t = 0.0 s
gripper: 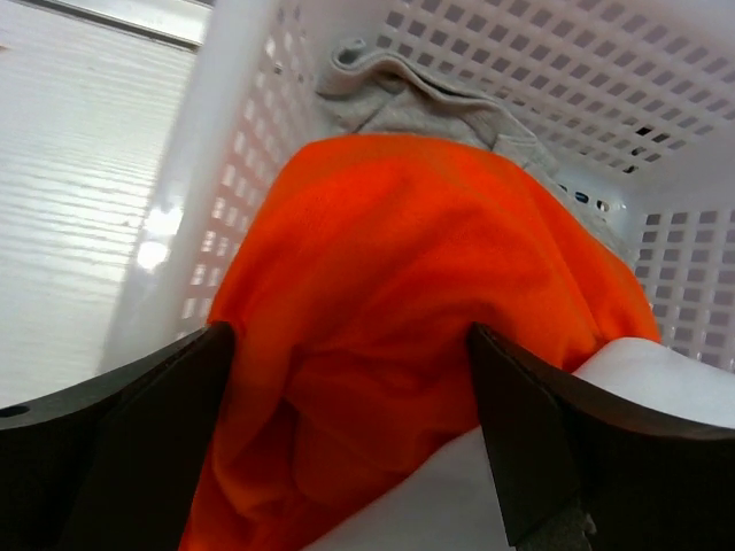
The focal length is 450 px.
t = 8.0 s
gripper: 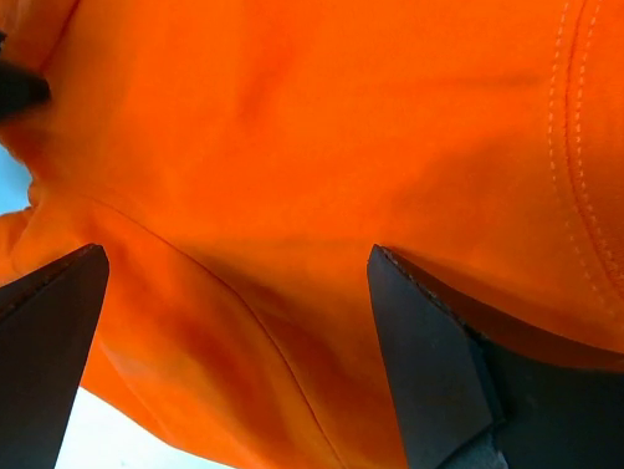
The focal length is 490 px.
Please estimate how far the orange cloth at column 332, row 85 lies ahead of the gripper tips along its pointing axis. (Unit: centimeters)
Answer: 4.9
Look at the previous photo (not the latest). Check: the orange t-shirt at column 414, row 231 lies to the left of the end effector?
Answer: No.
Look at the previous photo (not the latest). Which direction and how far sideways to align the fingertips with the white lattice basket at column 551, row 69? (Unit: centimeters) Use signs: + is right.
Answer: 8.6
